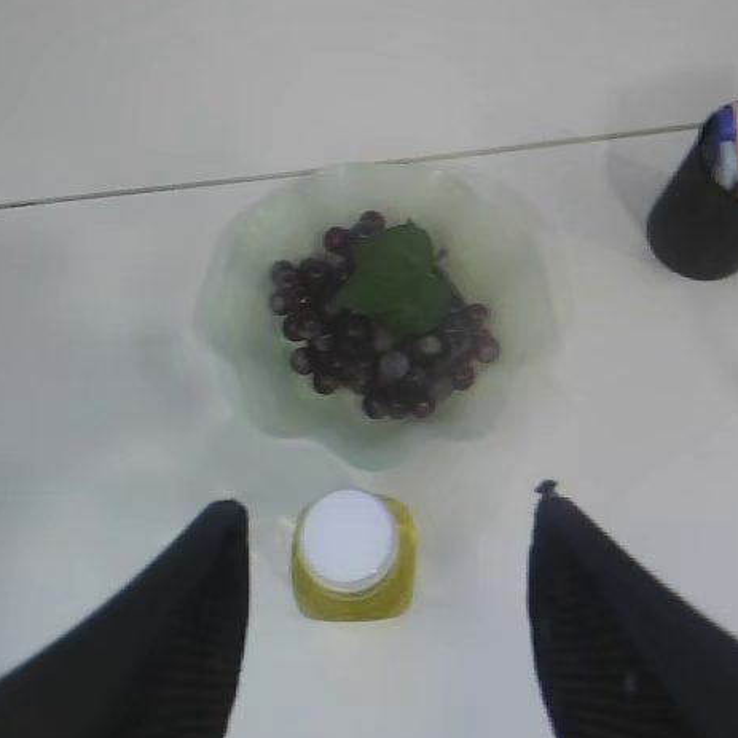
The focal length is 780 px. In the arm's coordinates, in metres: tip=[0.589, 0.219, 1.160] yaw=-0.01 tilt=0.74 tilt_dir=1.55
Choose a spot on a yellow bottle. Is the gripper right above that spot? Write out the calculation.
Yellow bottle: at (354, 541)
Going straight down, the gripper lands at: (373, 624)
Gap right in the image ≈ -0.008 m
Gap up in the image ≈ 0.028 m
Image right, in the arm's axes = (cos(yaw), sin(yaw)) = (cos(-0.01), sin(-0.01)) = (1.000, -0.010)
Image up, in the arm's axes = (-sin(yaw), cos(yaw)) = (0.010, 1.000)
Move = gap right × image right + gap up × image up = -0.008 × (1.000, -0.010) + 0.028 × (0.010, 1.000) = (-0.008, 0.028) m
Goal = tip + move = (0.589, 0.219) + (-0.008, 0.028) = (0.581, 0.247) m
Distance to move = √((-0.008)² + 0.028²) = 0.029 m
Lined up (within 0.02 m)? 0.029 ≥ 0.02, so no
